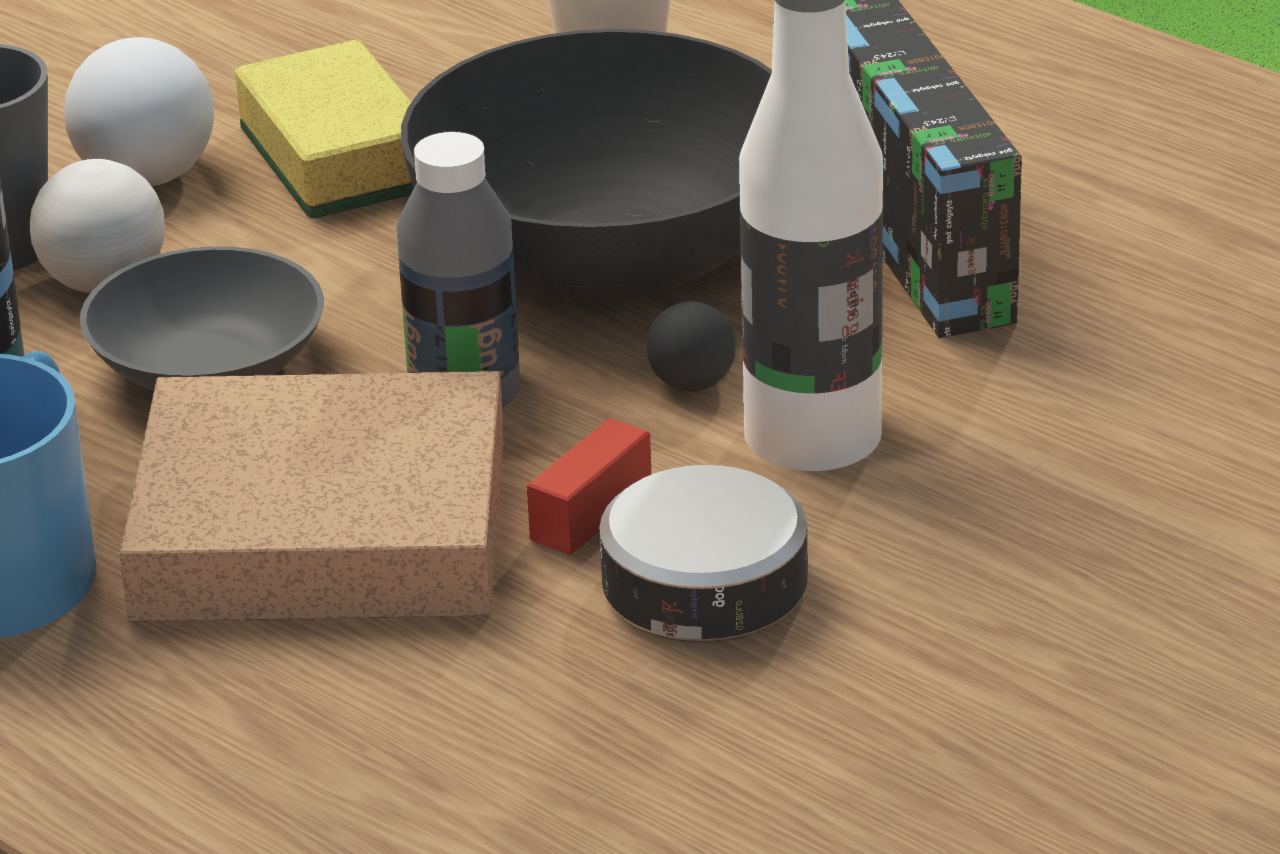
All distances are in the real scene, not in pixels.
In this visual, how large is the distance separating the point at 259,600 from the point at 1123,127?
0.557 metres

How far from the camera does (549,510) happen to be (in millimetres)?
1634

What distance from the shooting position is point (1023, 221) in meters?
1.858

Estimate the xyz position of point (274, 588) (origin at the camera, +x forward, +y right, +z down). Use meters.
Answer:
(1.601, -0.149, 0.066)

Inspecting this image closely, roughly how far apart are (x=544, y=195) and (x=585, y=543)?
28.0cm

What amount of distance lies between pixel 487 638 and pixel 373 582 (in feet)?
0.171

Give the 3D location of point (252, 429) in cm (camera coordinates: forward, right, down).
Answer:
(166.4, -16.5, 0.1)

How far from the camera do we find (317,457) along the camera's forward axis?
64.77 inches

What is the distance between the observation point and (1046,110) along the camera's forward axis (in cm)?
194.7

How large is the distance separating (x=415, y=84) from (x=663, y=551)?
48.1cm

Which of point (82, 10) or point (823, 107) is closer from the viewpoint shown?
point (823, 107)

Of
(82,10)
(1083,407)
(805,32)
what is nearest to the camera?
(805,32)

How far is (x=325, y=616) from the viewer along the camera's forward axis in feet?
5.277

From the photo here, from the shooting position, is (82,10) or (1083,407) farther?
(82,10)

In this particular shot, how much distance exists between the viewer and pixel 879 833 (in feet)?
4.871

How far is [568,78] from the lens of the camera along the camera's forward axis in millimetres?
1888

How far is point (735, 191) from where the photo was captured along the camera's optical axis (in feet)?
6.082
